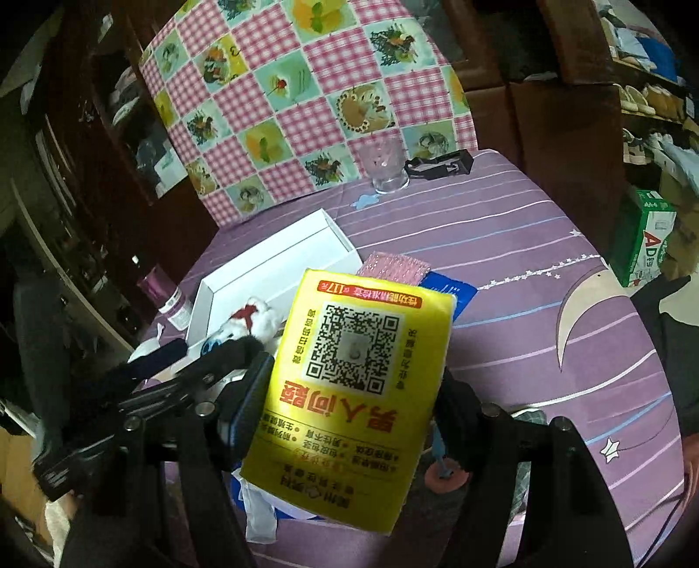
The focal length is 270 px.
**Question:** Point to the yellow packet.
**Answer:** 350,389

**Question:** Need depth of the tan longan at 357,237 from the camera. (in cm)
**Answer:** not in the image

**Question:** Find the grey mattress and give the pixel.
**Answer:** not found

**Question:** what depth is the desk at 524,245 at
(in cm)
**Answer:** about 26 cm

